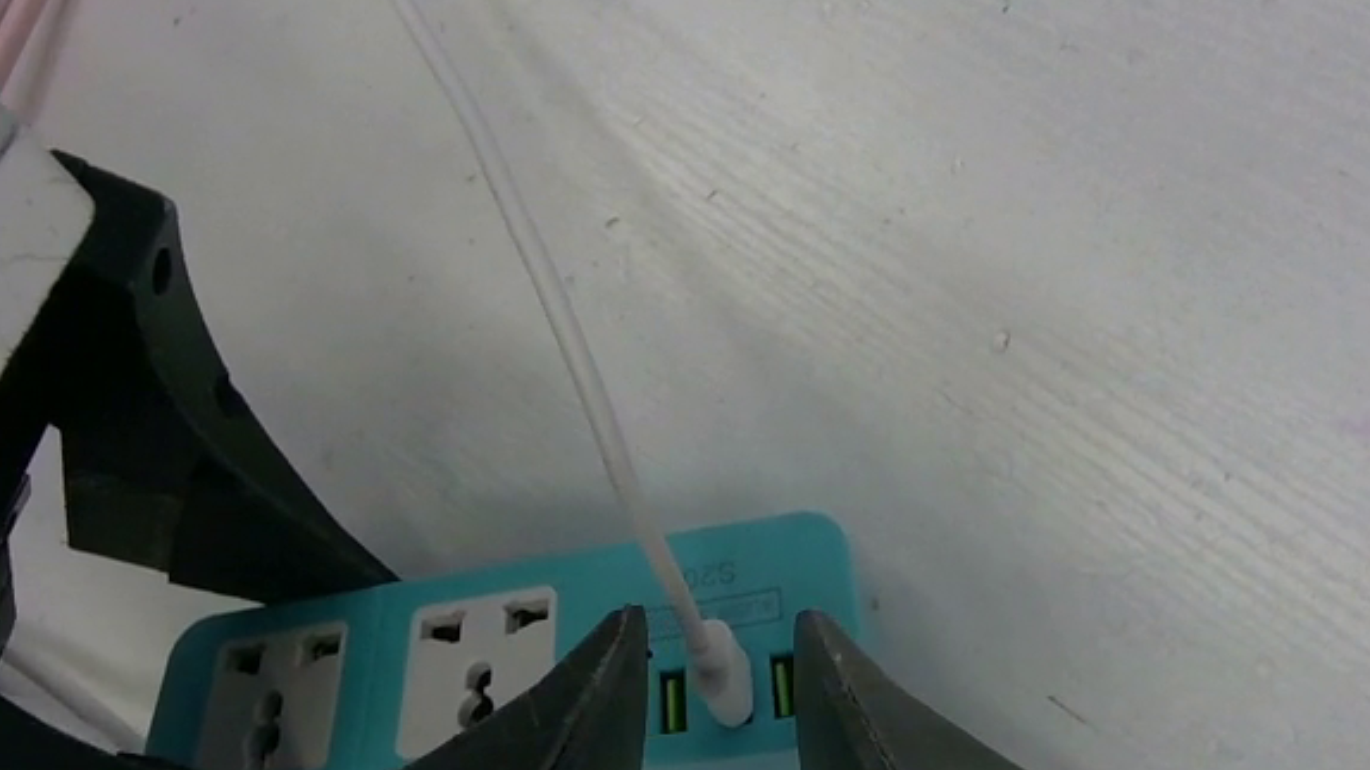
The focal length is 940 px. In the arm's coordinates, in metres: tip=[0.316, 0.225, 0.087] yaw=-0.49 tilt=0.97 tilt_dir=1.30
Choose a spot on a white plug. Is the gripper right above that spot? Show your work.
White plug: pixel (720, 671)
Going straight down, the gripper lands at: (777, 621)
Gap right in the image ≈ -0.009 m
Gap up in the image ≈ -0.009 m
Image right, in the arm's axes = (cos(yaw), sin(yaw)) = (cos(-0.49), sin(-0.49)) = (0.882, -0.471)
Image up, in the arm's axes = (-sin(yaw), cos(yaw)) = (0.471, 0.882)
Move = gap right × image right + gap up × image up = -0.009 × (0.882, -0.471) + (-0.009) × (0.471, 0.882) = (-0.012, -0.004) m
New position = tip + move = (0.316, 0.225) + (-0.012, -0.004) = (0.304, 0.221) m
Length of the move = √((-0.012)² + (-0.004)²) = 0.013 m
Lined up (within 0.02 m)? 0.013 < 0.02, so yes
